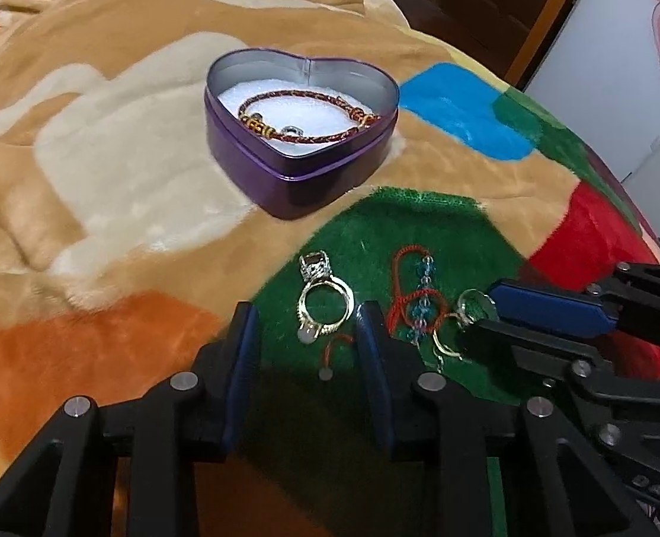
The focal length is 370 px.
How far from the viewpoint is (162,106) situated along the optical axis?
0.591 feet

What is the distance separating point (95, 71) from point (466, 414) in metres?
0.26

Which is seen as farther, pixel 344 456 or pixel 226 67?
pixel 226 67

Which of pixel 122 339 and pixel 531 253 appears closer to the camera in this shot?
pixel 122 339

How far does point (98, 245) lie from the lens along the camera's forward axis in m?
0.13

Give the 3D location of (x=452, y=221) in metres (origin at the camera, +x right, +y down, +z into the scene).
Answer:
(0.059, -0.021, 0.165)

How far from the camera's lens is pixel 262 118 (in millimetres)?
162

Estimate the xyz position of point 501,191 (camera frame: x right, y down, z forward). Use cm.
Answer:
(9.7, -4.0, 18.7)

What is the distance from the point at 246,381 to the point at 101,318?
7.1cm

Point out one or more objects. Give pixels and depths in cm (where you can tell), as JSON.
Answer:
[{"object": "patchwork fleece blanket", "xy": [72, 171], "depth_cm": 14.6}, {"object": "purple heart-shaped tin", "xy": [303, 171], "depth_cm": 13.9}, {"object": "red beaded cord bracelet", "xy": [419, 302]}, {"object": "stone", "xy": [324, 302], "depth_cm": 14.3}, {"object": "braided bracelet", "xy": [309, 115]}]

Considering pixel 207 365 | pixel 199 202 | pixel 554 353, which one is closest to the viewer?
pixel 207 365

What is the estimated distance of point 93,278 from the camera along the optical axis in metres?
0.12

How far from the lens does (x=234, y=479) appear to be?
0.09 m

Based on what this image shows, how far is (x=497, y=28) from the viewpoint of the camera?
144.7 cm

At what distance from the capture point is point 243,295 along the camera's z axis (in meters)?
0.14

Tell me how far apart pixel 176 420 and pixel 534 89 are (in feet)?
4.38

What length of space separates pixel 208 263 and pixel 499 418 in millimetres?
115

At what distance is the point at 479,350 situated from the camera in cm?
13.4
